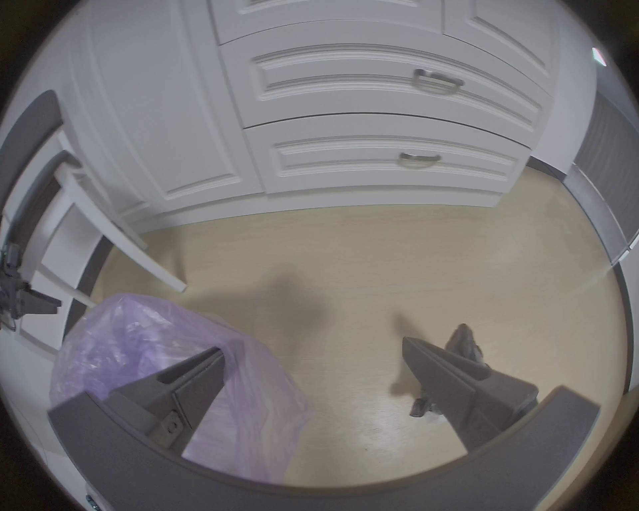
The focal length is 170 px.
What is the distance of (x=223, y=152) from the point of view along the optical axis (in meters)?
0.34

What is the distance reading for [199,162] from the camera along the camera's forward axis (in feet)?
1.15

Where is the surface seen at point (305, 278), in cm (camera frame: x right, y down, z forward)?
(-3.0, 5.1, 38.8)

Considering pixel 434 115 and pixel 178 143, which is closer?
pixel 434 115

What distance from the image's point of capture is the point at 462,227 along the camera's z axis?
424 mm

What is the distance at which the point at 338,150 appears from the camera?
349 millimetres

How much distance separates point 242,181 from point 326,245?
0.922 feet

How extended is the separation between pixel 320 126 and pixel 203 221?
0.51 m

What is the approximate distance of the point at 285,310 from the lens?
13.85 inches

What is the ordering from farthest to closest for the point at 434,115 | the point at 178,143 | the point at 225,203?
1. the point at 225,203
2. the point at 178,143
3. the point at 434,115

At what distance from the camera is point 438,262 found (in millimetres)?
374

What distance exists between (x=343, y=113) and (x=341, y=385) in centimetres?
51.1

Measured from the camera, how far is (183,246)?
497mm

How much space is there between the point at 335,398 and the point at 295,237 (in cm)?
37.9

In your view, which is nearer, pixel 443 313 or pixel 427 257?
pixel 443 313

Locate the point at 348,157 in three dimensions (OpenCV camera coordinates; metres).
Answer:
(0.069, -0.227, 0.363)

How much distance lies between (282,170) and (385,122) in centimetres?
25.8

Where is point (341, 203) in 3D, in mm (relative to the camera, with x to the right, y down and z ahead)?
(66, -156, 495)

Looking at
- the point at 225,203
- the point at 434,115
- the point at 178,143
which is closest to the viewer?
the point at 434,115

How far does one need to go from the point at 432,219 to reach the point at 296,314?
458 millimetres

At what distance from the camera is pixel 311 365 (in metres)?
0.29

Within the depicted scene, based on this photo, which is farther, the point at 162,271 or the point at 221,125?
the point at 162,271

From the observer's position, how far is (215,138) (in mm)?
308
